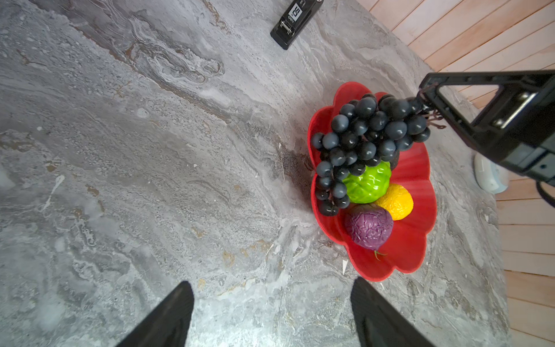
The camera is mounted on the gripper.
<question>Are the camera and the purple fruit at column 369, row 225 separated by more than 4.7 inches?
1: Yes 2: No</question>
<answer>1</answer>
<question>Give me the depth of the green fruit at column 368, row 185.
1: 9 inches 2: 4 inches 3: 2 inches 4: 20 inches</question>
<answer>1</answer>
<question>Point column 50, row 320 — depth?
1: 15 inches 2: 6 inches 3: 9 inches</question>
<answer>2</answer>
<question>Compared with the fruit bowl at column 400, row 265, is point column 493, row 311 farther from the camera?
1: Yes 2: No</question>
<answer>1</answer>
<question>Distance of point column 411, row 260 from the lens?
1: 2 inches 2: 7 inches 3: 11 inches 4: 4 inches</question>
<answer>3</answer>
